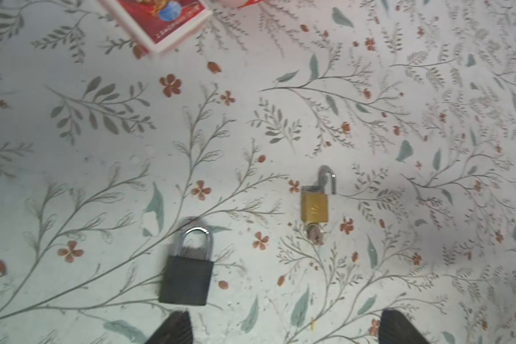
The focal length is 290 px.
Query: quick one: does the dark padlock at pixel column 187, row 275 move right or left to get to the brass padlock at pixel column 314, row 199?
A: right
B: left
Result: A
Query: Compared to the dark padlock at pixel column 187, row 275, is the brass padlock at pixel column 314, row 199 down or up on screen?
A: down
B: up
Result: B
